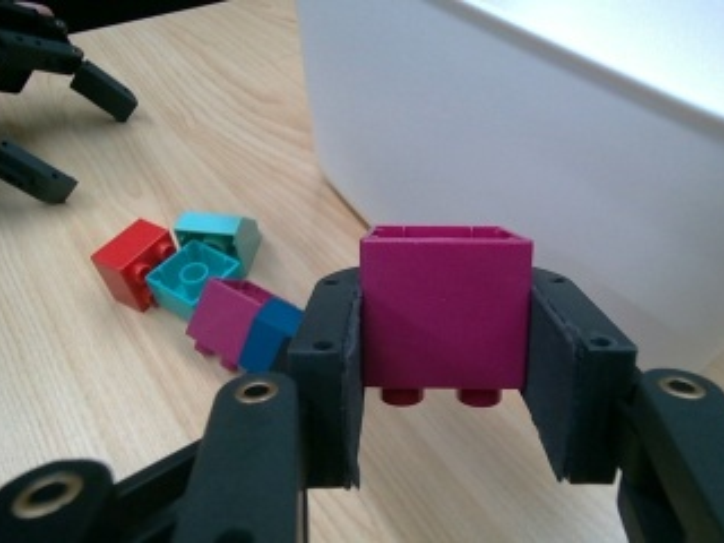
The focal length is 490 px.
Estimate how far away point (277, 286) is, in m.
0.26
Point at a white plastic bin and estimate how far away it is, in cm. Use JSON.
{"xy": [648, 130], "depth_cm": 11.5}
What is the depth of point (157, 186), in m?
0.31
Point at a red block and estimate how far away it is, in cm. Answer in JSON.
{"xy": [141, 247], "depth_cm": 23.0}
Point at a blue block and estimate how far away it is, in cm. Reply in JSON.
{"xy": [197, 263], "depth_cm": 23.8}
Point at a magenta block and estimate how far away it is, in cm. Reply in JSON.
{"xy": [231, 299], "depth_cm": 21.4}
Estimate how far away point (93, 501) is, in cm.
5.2
